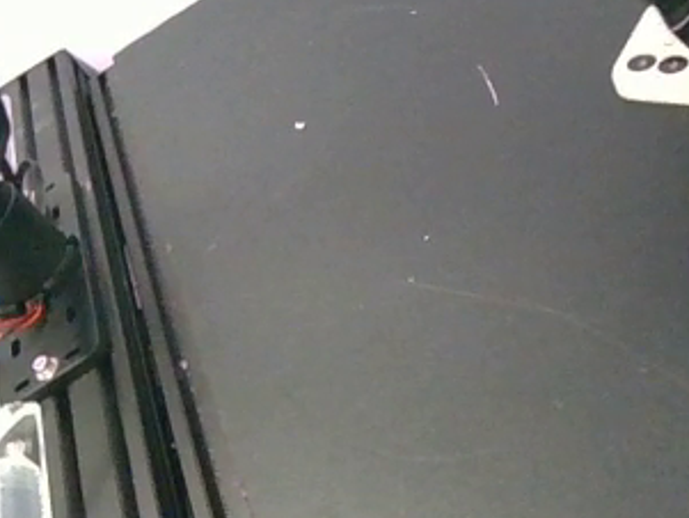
Between the surface at (646, 473) and the surface at (230, 205), the one that lies farther from the camera is the surface at (230, 205).
The real-world distance between the surface at (232, 143) and the surface at (660, 255) is approximately 319 millimeters.
Seen from the camera, the surface at (232, 143) lies at a depth of 615 millimeters.
Seen from the camera, the surface at (154, 367) lies further off than the surface at (660, 255) by about 120 millimeters.
The surface at (211, 299) lies at roughly 522 millimeters from the camera.
From the lens, the surface at (179, 358) is about 504 millimeters away.
